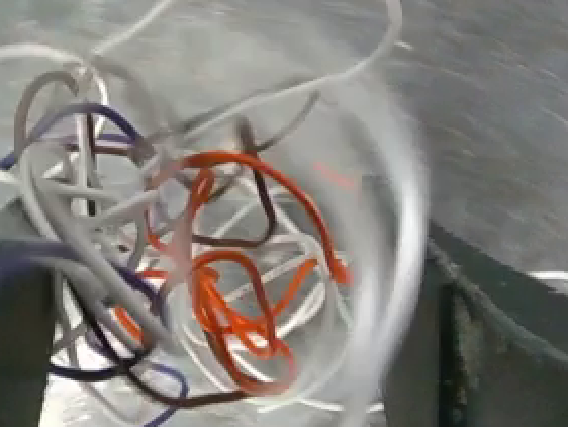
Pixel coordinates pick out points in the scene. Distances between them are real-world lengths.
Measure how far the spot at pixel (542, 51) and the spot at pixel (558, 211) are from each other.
approx 0.045 m

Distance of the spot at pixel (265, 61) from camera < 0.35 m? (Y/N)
Y.

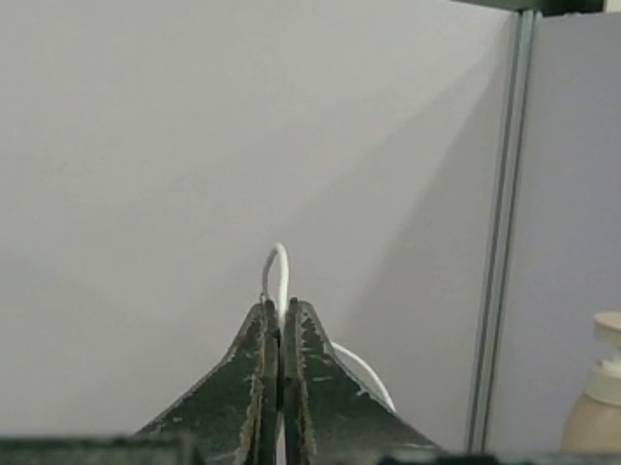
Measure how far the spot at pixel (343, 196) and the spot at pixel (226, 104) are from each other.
approx 0.208 m

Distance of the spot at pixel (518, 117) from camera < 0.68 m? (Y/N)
N.

